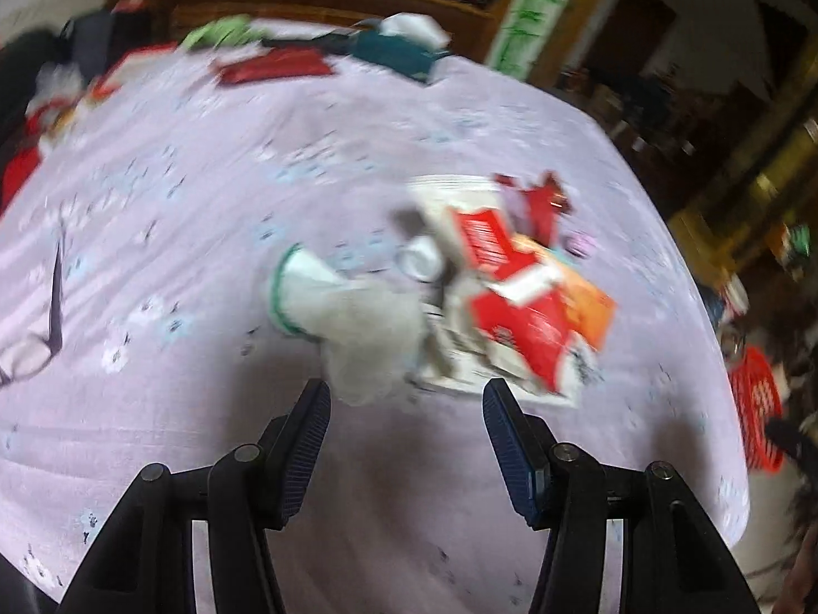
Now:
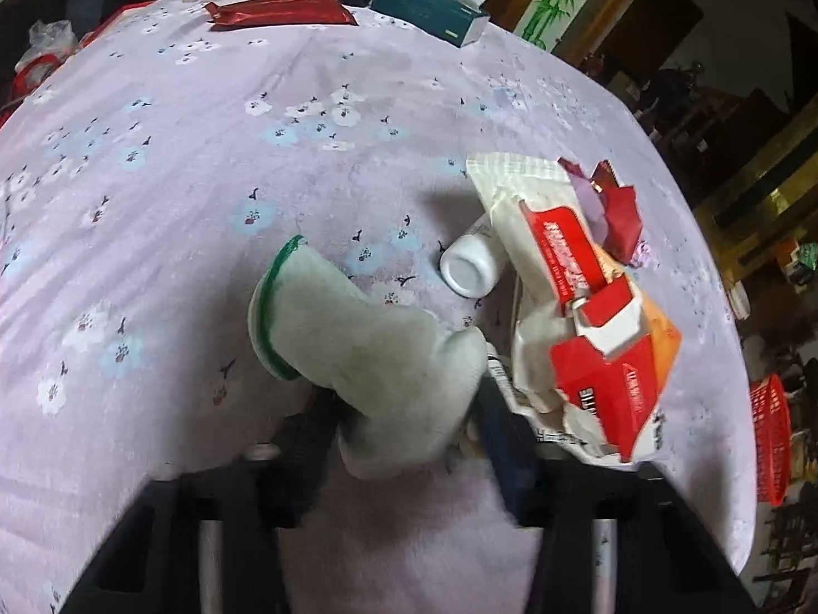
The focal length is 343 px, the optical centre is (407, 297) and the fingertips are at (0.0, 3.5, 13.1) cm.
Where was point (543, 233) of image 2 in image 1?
[467, 227]
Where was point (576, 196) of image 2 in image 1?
[503, 200]
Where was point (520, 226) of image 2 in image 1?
[450, 224]
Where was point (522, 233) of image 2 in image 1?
[452, 228]
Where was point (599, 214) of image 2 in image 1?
[525, 211]
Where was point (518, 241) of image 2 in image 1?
[449, 234]
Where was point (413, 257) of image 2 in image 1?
[384, 256]
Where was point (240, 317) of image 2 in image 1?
[261, 299]
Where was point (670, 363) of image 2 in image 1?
[605, 325]
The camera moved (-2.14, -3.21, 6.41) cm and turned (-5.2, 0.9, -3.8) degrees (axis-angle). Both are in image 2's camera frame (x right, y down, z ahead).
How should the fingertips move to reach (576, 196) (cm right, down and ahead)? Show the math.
In image 1: (503, 200)
Lens distortion: too large to triangulate
Depth by eye ≈ 16.2 cm
Right of the camera ≈ 9.0 cm
Down from the camera ≈ -5.4 cm
Offset = (right, down, depth) - fingertips = (9.0, -5.4, 16.2) - (0.0, 3.5, 13.1) = (9.0, -8.9, 3.1) cm
Is that point where the fingertips would close? no
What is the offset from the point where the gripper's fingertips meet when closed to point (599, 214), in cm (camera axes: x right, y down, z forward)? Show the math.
In image 1: (525, 211)
Lens distortion: too large to triangulate
Depth by eye ≈ 17.2 cm
Right of the camera ≈ 11.1 cm
Down from the camera ≈ -4.8 cm
Offset = (right, down, depth) - fingertips = (11.1, -4.8, 17.2) - (0.0, 3.5, 13.1) = (11.1, -8.3, 4.1) cm
Is that point where the fingertips would close? no
